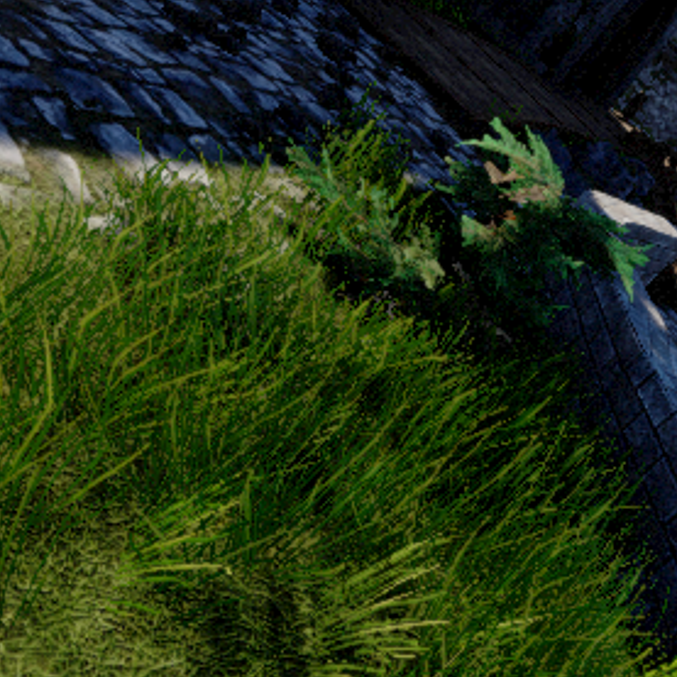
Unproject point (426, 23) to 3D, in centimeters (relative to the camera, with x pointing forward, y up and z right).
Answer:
(1300, 521, 154)

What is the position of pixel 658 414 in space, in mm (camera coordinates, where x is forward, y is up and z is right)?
(4283, -438, 1855)

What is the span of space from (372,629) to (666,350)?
3.42 meters

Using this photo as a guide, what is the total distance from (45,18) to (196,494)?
354 centimetres

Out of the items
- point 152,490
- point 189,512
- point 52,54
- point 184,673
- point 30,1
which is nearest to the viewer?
point 184,673

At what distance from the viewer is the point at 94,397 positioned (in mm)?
2546

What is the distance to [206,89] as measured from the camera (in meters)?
5.24

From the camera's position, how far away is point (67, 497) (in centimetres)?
236

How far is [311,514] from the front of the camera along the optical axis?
2843 millimetres

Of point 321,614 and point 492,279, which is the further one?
point 492,279

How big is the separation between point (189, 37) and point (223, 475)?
4484 mm

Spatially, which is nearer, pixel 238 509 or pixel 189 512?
pixel 189 512

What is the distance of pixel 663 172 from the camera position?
21.5 metres

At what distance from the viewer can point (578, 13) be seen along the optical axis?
18042 millimetres

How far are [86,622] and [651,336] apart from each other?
4051 mm

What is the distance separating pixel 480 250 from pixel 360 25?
20.7ft

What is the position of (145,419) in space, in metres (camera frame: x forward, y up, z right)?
(2.71, -0.27, -0.62)

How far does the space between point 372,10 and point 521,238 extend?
739 cm

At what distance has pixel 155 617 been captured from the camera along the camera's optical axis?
7.24ft

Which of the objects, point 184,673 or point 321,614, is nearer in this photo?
point 184,673

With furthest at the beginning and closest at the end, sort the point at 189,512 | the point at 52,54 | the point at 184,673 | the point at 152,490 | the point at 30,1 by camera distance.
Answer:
the point at 30,1 > the point at 52,54 > the point at 152,490 > the point at 189,512 > the point at 184,673

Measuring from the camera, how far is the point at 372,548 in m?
2.80

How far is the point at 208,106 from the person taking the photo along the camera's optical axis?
5.05m
